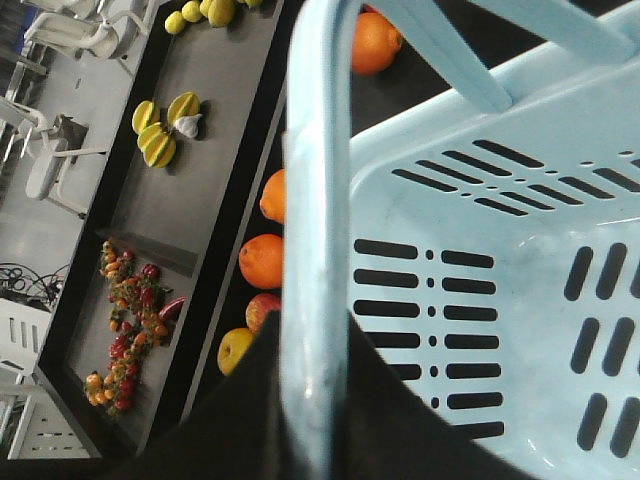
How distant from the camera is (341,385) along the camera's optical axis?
0.272 feet

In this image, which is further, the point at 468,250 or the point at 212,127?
the point at 212,127

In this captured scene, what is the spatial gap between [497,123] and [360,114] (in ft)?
2.112

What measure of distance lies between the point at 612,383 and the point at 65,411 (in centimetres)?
122.7

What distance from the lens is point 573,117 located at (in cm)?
18.6

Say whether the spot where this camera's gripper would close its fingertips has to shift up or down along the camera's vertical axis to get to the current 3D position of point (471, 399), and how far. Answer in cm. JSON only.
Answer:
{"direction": "down", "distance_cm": 7.6}

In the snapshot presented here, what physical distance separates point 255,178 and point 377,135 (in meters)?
0.659

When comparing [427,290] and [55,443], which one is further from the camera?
[55,443]

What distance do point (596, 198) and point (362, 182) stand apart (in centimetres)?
11.9

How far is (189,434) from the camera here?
7.0cm

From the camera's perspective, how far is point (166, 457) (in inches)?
2.47

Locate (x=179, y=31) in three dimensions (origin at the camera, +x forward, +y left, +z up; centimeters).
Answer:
(148.1, 38.5, 55.6)

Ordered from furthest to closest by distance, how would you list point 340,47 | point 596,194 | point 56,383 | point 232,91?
point 56,383 > point 232,91 > point 596,194 > point 340,47

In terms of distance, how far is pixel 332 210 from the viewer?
8.9 cm

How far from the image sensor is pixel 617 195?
24.7 centimetres

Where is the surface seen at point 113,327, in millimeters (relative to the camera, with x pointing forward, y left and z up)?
(1238, 486, -271)

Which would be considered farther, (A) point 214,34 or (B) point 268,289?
(A) point 214,34

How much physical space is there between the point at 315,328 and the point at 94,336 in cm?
141.6

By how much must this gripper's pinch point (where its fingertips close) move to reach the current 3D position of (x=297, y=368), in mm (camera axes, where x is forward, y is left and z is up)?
(-38, 2, 5)

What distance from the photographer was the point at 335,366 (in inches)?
3.27

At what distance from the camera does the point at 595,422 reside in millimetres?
269

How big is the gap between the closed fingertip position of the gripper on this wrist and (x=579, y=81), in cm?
12.8

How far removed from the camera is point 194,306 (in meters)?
0.919

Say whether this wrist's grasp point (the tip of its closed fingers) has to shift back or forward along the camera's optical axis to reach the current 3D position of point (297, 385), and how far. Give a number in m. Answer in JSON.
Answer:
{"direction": "back", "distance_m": 0.040}

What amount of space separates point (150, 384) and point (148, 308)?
16.4 cm

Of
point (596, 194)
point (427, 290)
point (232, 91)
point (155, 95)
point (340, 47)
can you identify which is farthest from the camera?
point (155, 95)

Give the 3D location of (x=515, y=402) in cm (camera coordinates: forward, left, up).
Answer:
(30.0, -12.4, -11.0)
